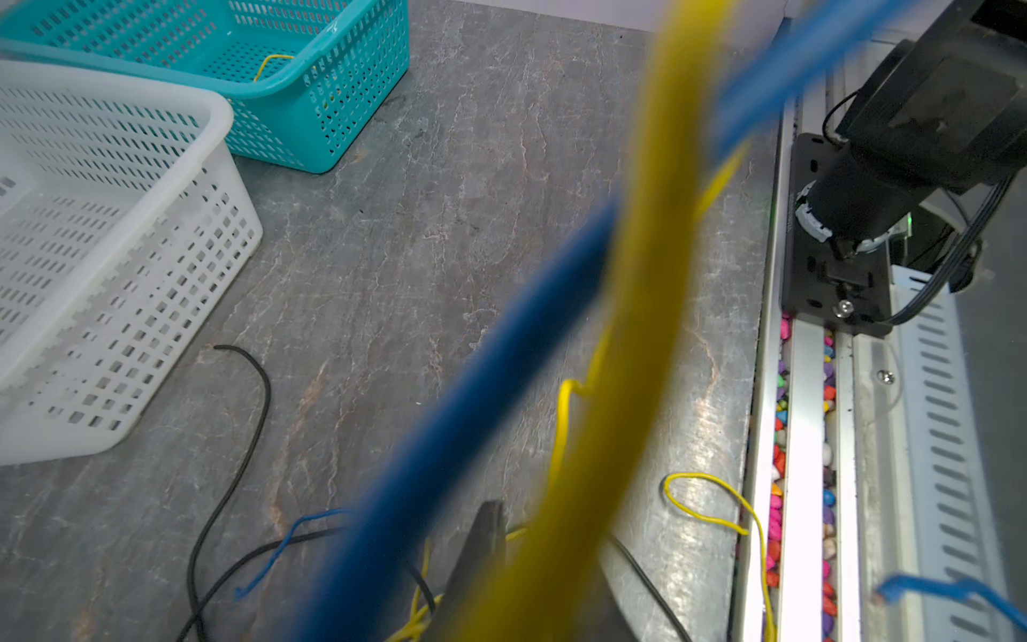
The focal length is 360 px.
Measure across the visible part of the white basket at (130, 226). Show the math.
Physical span ≈ 23.8 cm
Opposite edges: (131, 77), (131, 427)
Apparent span = 427 - 77 = 350 px
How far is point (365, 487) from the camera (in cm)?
23.6
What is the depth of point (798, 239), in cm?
29.6
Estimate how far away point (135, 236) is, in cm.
20.1
